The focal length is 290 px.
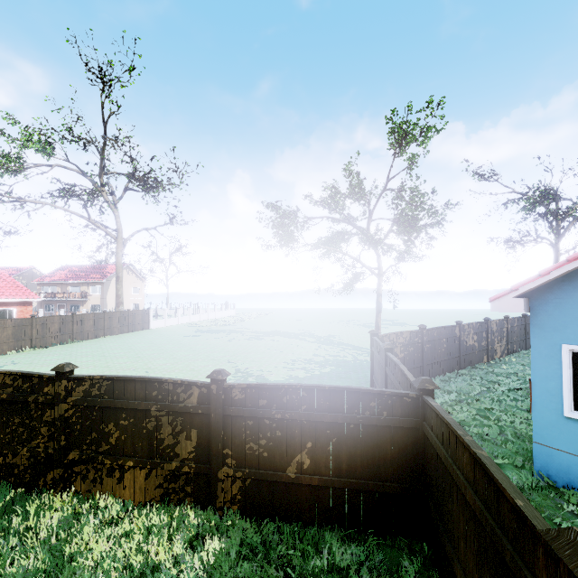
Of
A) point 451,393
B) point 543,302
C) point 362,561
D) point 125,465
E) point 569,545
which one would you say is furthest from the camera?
point 451,393

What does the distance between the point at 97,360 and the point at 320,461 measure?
17648mm

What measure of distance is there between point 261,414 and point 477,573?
313 centimetres

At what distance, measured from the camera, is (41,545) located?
4.36 metres

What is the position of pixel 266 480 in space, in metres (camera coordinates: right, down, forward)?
(-0.37, 3.20, 4.84)

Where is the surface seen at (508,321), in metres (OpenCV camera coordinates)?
(13.83, 2.02, 18.25)

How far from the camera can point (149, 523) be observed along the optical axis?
4727mm

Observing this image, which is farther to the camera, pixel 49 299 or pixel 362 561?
pixel 49 299

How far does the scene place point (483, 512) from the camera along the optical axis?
2545 mm

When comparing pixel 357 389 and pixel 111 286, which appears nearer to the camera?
pixel 357 389

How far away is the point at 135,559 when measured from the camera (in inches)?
161

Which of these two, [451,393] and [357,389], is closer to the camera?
[357,389]

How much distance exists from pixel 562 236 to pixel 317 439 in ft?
115

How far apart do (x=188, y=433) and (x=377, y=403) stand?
330 centimetres

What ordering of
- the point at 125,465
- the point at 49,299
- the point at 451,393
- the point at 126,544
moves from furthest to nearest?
1. the point at 49,299
2. the point at 451,393
3. the point at 125,465
4. the point at 126,544

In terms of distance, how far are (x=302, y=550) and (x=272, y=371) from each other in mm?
10558

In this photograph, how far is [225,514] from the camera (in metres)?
4.90

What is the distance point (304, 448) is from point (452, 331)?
12314mm

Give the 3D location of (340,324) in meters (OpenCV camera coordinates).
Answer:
(7.28, 5.09, 41.22)

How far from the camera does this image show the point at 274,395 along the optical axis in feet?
15.9

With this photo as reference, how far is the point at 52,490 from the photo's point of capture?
5469mm

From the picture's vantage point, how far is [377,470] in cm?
454

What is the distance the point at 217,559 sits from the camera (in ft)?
13.4
